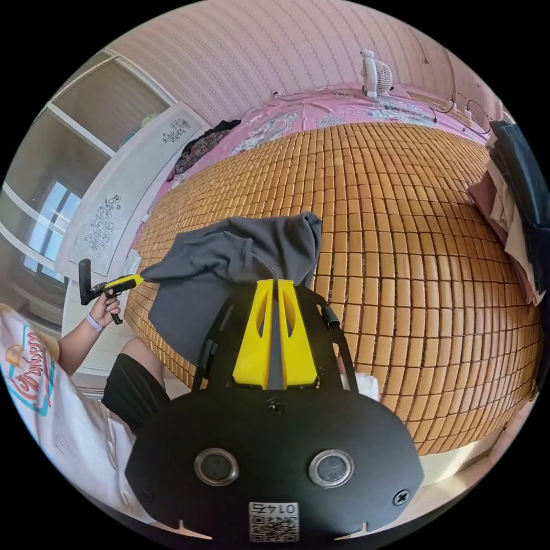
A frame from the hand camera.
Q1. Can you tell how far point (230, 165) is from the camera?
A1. Roughly 526 mm

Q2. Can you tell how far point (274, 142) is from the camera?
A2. Roughly 455 mm

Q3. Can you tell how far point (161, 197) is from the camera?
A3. Roughly 854 mm

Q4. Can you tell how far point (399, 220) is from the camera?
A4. Roughly 203 mm

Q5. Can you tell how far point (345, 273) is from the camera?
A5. Roughly 216 mm

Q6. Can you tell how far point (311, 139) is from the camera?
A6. Roughly 372 mm

